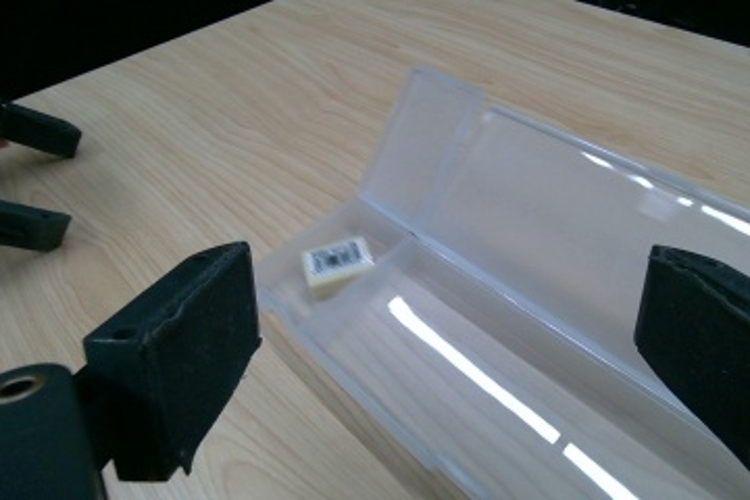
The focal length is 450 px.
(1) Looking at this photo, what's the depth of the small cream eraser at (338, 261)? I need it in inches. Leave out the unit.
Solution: 9
